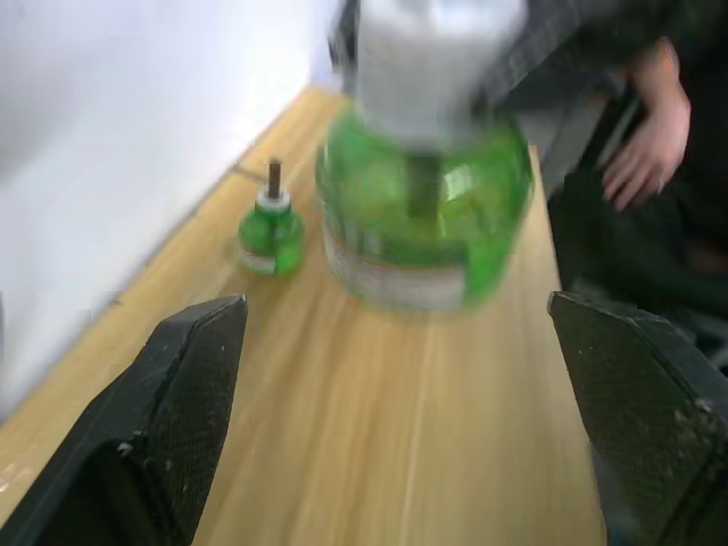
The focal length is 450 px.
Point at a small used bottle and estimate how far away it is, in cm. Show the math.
Location: (271, 232)
Opposite edges: (245, 217), (299, 217)
Apparent size = 299 - 245 = 54 px
True size ~ 3.7 cm
Depth = focal length * true size / apparent size = 450 * 3.7 / 54 = 30.8 cm
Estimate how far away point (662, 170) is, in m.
0.724
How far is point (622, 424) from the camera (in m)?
0.075
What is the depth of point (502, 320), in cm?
30.8
